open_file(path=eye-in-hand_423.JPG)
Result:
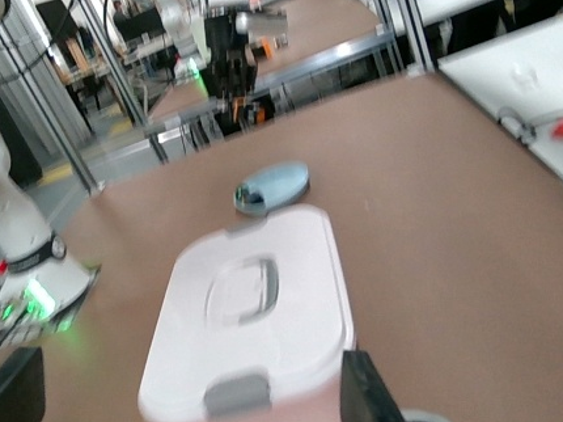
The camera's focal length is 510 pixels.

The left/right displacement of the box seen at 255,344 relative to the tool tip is 40 mm to the right.
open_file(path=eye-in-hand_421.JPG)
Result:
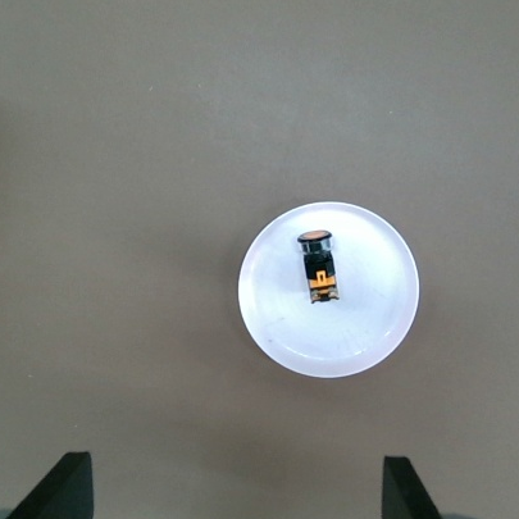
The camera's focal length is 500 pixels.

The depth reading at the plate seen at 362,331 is 532 mm.
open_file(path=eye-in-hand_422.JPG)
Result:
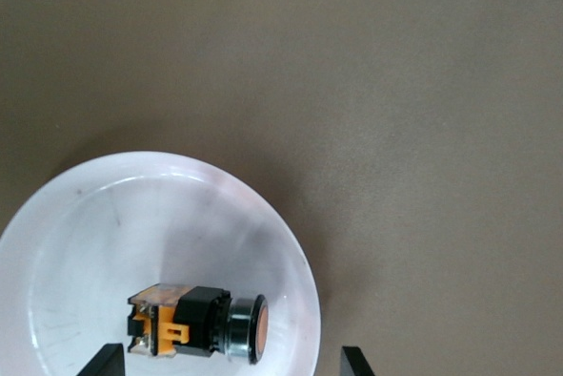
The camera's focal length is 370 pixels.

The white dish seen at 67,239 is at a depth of 216 mm.
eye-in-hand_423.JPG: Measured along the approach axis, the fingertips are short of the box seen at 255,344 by 352 mm.
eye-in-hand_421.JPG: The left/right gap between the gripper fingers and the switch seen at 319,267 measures 58 mm to the right.
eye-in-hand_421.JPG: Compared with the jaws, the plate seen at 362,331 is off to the right.
